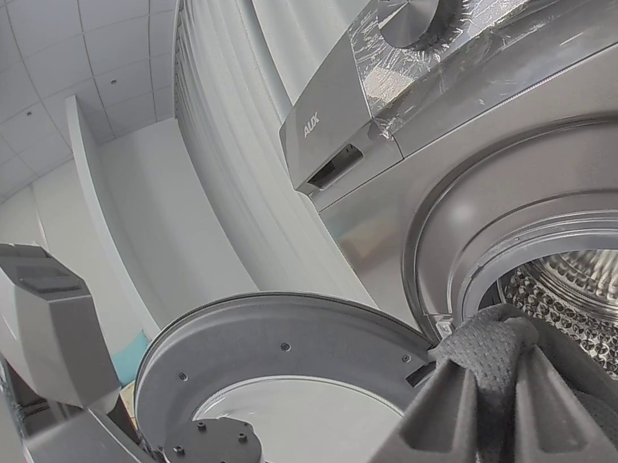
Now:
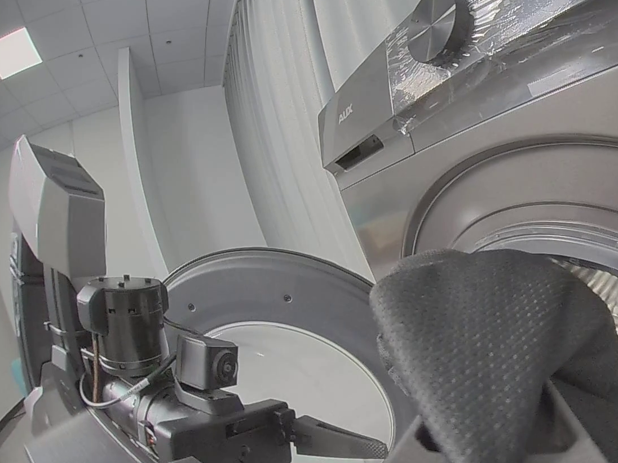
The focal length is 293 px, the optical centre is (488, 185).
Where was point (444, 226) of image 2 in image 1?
[448, 237]
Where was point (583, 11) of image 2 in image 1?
out of view
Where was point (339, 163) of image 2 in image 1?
[312, 182]
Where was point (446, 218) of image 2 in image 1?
[450, 227]
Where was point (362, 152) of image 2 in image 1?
[337, 166]
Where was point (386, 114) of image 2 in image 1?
[361, 118]
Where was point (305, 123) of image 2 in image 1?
[267, 143]
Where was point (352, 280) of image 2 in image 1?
[352, 311]
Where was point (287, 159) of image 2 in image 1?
[253, 183]
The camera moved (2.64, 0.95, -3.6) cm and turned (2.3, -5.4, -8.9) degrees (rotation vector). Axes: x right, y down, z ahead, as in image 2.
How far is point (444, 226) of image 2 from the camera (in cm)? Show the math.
Same point in image 1: (448, 237)
Lens distortion: small
Corrected for the turn = (448, 237) rotated by (-2.3, 5.4, 8.9) degrees = (467, 244)
Parallax in x = 467 - 444 = 23 px
Pixels from centre = 467 - 488 = -21 px
Depth = (focal length · move right - pixels from centre · move ahead) / parallax = (293 · 2.64 - (-21) · (-3.6)) / 23 = (773.52 - 75.6) / 23 = 697.92 / 23 = 30.3 cm
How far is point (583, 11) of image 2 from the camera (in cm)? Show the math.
Same point in image 1: out of view, so can't triangulate
Estimated depth ≈ 14.6 cm
